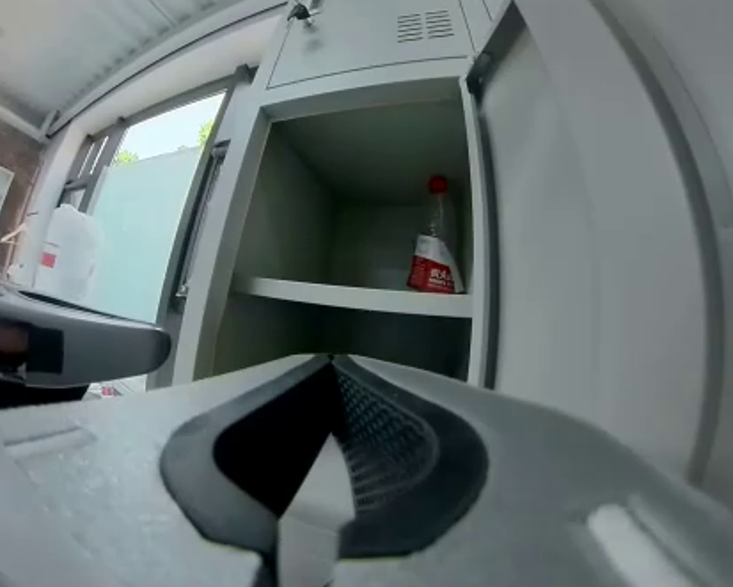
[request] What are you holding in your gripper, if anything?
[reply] I don't appear to be holding anything.
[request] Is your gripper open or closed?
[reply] My gripper looks closed, with its tips meeting.
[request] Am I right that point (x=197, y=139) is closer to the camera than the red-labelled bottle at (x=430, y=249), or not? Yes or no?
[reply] No
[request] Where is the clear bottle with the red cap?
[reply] It is standing on the shelf inside the open grey locker.
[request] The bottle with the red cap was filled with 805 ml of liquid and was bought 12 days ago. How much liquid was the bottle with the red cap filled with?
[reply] 805 ml
